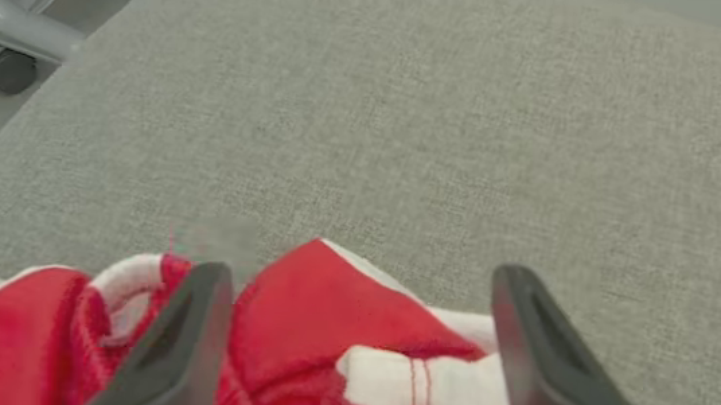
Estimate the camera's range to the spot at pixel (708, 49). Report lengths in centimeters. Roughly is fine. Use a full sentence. In camera coordinates, the spot at pixel (708, 49) has a depth of 27 cm.
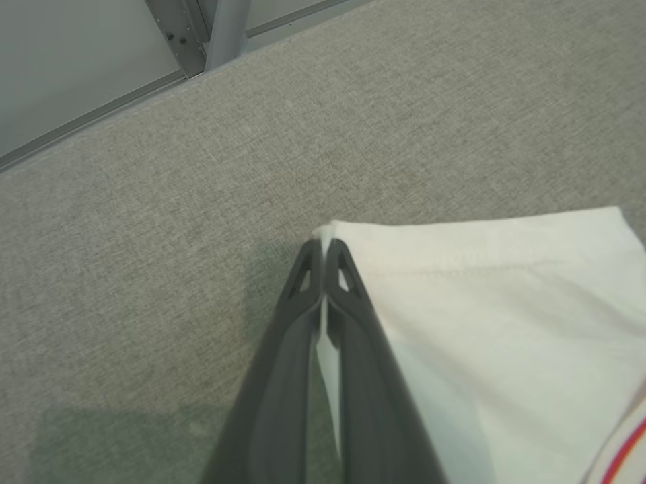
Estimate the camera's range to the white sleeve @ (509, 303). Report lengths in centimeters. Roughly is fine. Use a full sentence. In camera coordinates, the white sleeve @ (509, 303) has a depth of 12 cm.
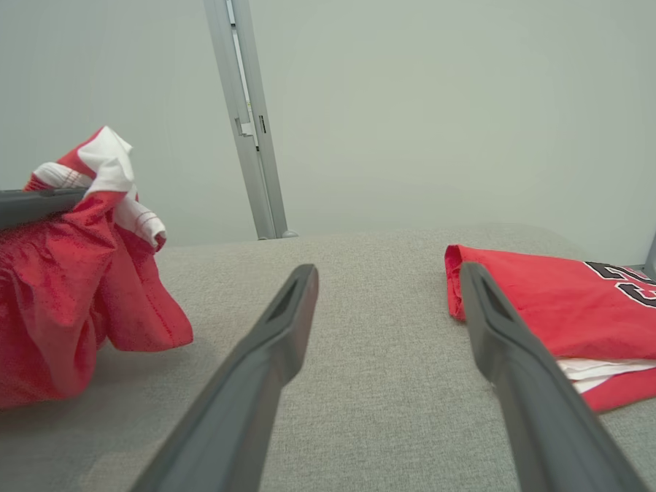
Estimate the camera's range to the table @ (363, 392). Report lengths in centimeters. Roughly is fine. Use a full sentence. In camera coordinates, the table @ (363, 392) has a depth of 27 cm.
